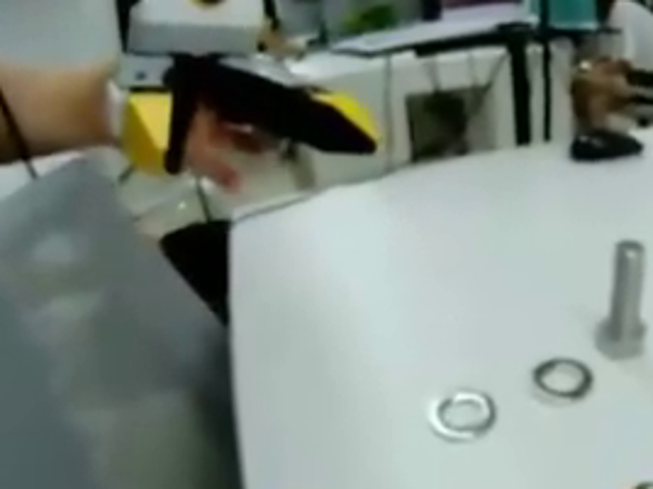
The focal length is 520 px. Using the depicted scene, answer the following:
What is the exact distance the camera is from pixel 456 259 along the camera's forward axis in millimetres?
406

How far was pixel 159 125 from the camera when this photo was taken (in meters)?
0.256

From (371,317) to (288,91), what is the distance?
16.7 cm

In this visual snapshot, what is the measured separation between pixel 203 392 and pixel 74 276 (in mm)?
113

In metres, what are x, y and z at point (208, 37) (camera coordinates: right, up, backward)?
(-0.076, 0.123, -0.291)

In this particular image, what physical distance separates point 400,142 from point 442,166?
1633 millimetres

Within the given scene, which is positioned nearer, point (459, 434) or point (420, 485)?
point (420, 485)

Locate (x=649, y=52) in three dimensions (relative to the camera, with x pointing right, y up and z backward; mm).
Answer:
(1357, 895, -1845)

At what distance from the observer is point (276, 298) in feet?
1.341

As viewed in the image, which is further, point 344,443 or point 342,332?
point 342,332

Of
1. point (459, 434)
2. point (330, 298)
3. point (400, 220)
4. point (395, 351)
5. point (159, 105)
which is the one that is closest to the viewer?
point (459, 434)

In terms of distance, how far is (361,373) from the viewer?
30.0cm

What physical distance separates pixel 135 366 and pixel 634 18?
2.342 m

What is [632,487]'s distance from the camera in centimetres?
17.7

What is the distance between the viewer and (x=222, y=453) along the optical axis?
0.942 ft

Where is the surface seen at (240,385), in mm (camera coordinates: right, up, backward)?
(-57, -86, -314)

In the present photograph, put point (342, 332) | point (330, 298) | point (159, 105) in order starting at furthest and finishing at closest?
1. point (330, 298)
2. point (342, 332)
3. point (159, 105)

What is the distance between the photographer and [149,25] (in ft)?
0.886

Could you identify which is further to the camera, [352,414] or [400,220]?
[400,220]

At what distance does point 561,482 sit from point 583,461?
0.056 ft

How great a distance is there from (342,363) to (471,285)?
117mm

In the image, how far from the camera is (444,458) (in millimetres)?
226

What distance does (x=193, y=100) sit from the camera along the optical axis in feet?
0.944
